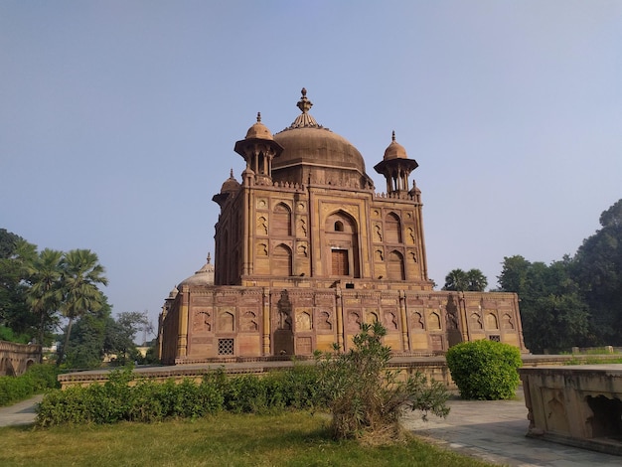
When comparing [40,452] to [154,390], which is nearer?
[40,452]

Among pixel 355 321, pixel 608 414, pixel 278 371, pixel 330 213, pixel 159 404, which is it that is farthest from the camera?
pixel 330 213

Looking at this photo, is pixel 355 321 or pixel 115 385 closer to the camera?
pixel 115 385

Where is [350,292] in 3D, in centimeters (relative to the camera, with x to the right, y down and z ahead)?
(203, 306, 2348)

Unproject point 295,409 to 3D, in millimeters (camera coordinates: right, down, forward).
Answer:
(-380, 4353, 11195)

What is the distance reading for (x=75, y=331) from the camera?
2170 inches

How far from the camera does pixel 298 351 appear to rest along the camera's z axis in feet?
71.3

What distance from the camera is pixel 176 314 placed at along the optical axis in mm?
22859

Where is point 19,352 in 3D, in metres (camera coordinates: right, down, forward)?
(-21.11, 8.60, 32.84)

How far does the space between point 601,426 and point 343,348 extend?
15.8 meters

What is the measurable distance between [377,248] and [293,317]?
9.14 meters

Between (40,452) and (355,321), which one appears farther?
(355,321)

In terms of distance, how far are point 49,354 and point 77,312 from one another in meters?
45.1

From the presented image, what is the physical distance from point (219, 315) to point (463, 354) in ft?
39.5

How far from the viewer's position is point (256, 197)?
26969 mm

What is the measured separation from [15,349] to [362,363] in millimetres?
33082

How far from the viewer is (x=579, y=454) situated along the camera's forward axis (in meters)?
6.27

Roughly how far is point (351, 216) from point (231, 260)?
8362mm

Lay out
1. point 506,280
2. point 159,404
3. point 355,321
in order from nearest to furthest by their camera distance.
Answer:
1. point 159,404
2. point 355,321
3. point 506,280

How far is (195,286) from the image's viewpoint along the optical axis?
21.5 m

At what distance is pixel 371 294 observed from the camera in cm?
2373

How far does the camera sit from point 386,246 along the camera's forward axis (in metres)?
29.2

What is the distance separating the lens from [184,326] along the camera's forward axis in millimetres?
20641
